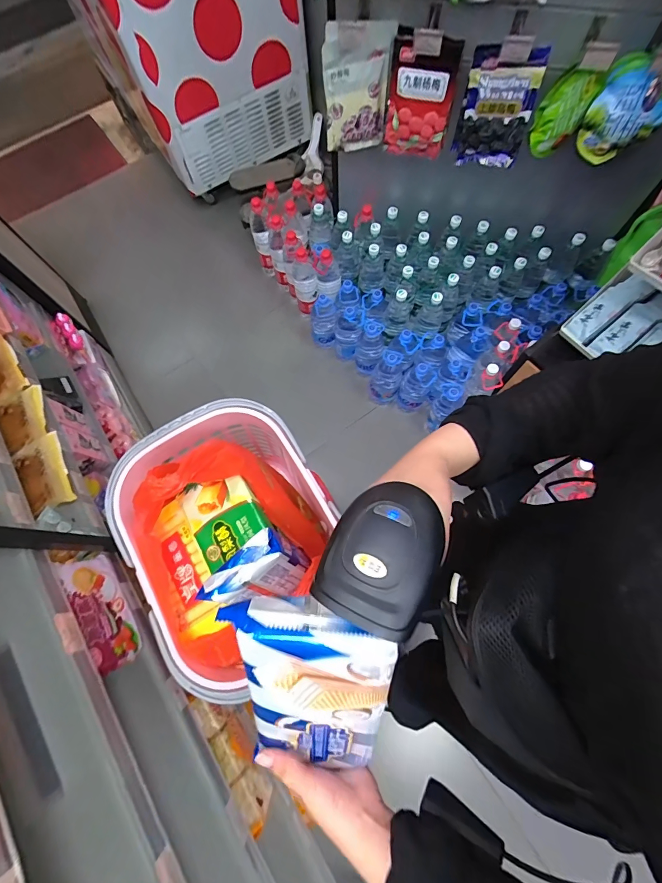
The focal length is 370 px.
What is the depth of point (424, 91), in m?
0.859
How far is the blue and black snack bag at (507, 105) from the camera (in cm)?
87.5
